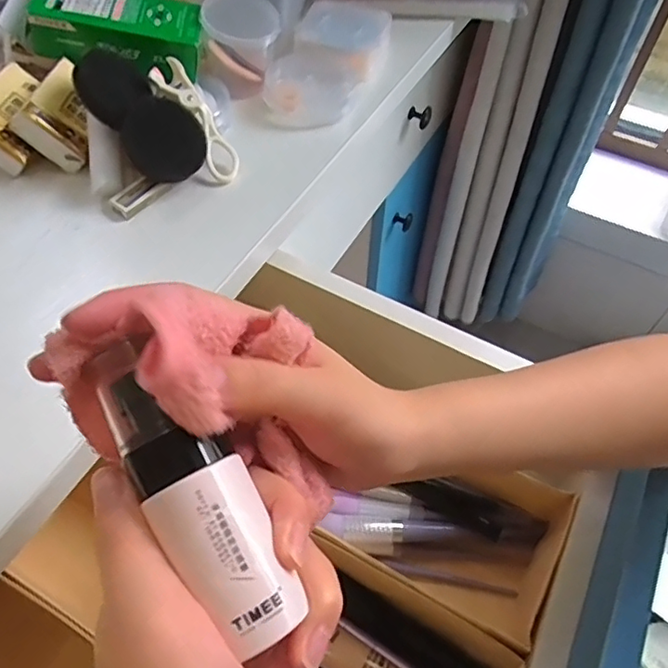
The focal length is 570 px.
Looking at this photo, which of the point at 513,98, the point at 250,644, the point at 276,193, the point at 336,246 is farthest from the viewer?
the point at 513,98

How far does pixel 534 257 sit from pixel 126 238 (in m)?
0.795

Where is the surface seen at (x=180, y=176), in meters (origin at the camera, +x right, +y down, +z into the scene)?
(-0.116, -0.119, 0.426)

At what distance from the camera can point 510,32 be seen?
2.177ft

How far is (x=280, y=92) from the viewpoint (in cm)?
47.7

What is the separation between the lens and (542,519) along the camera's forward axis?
0.440 meters

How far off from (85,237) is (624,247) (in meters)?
0.936

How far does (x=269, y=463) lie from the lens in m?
0.207

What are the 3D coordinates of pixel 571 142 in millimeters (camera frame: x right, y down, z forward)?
(335, -270, 791)

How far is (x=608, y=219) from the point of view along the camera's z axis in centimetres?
100.5

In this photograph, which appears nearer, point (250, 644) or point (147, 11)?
point (250, 644)

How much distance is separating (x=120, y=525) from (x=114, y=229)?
0.967 feet

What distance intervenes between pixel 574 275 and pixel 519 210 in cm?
28.3

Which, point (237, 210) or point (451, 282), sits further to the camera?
point (451, 282)

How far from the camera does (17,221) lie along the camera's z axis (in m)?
0.406

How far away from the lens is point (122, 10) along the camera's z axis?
1.452 ft

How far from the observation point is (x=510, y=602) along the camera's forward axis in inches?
16.64

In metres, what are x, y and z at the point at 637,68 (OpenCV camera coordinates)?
(0.533, -0.467, 0.980)

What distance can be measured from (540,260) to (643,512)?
2.538 feet

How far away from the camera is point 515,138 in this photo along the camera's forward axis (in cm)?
80.2

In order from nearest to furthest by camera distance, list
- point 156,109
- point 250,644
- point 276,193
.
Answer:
point 250,644, point 156,109, point 276,193

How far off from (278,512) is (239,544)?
0.064 ft

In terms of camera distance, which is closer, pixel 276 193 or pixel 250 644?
pixel 250 644
